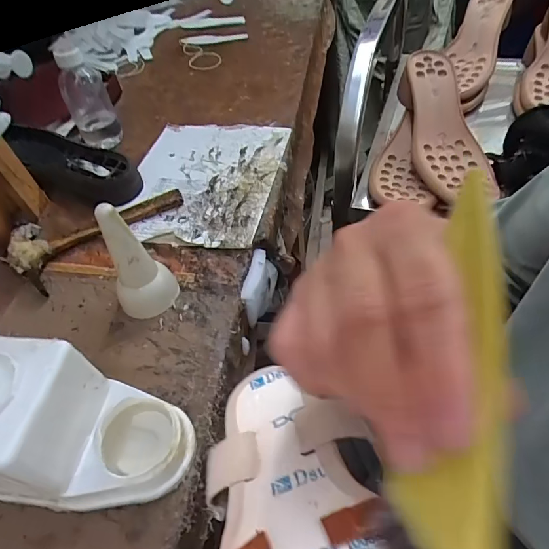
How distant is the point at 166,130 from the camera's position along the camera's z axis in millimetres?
744

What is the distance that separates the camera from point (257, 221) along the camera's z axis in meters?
0.55

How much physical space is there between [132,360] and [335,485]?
0.33 m

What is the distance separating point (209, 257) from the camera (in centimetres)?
52.0

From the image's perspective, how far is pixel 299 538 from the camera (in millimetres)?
138

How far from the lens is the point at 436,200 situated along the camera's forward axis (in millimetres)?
480

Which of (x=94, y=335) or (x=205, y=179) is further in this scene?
(x=205, y=179)

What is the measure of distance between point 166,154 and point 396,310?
2.142 ft

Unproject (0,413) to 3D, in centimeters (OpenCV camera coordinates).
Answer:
(-19.9, 10.1, 28.9)

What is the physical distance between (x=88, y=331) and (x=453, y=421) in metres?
0.45

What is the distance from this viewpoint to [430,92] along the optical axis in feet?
1.73

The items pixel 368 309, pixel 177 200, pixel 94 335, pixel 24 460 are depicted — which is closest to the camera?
pixel 368 309

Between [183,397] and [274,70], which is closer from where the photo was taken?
[183,397]

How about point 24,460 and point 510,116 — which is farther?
point 510,116

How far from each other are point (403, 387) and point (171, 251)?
1.511 ft

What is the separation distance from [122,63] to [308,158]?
21.87 inches

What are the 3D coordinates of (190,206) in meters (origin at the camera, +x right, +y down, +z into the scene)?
(-0.124, -0.100, 0.586)

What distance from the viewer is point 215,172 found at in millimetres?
642

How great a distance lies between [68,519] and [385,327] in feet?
1.19

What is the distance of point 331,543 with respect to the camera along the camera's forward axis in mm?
130

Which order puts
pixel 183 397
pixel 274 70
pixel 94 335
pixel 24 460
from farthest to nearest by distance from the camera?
1. pixel 274 70
2. pixel 94 335
3. pixel 183 397
4. pixel 24 460

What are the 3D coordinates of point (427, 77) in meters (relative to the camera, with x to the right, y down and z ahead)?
(0.205, -0.264, 0.532)

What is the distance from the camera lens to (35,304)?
0.50m
